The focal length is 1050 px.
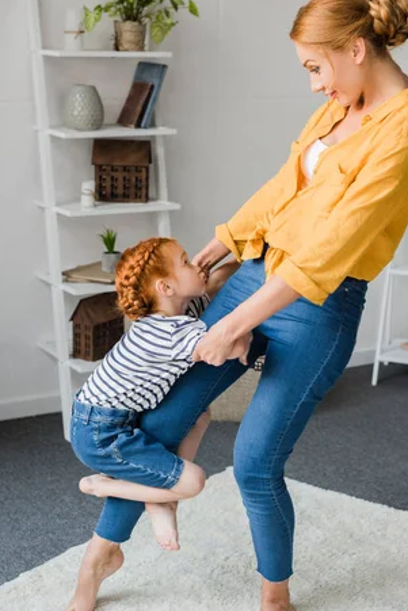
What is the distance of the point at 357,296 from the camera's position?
221 centimetres

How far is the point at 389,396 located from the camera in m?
4.07

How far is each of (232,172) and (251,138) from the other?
6.0 inches

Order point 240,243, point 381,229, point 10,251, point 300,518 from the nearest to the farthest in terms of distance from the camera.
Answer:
point 381,229 < point 240,243 < point 300,518 < point 10,251

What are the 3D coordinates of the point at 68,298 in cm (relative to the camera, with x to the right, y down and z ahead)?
(-48, -2, 374)

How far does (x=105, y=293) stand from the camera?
3683 millimetres

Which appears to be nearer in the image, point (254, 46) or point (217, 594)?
point (217, 594)

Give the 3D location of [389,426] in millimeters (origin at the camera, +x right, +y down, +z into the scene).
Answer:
(658, 427, 3746)

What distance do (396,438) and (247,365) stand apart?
4.91 ft

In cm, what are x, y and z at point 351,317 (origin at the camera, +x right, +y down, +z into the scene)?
(31, 3, 221)

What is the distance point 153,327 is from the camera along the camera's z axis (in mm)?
2221

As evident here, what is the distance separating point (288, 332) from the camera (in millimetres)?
2194

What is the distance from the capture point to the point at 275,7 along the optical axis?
397 cm

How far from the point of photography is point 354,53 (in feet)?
6.72

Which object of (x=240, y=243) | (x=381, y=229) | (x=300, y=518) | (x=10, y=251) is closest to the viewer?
(x=381, y=229)

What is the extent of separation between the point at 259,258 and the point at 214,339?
284 millimetres

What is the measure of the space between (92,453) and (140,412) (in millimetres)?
136

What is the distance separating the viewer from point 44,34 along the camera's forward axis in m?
3.54

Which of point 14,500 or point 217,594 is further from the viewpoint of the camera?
point 14,500

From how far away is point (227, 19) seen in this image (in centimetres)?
389

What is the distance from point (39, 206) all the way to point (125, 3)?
75 cm

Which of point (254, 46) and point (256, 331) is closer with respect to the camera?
point (256, 331)

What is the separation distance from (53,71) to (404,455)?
5.72 ft
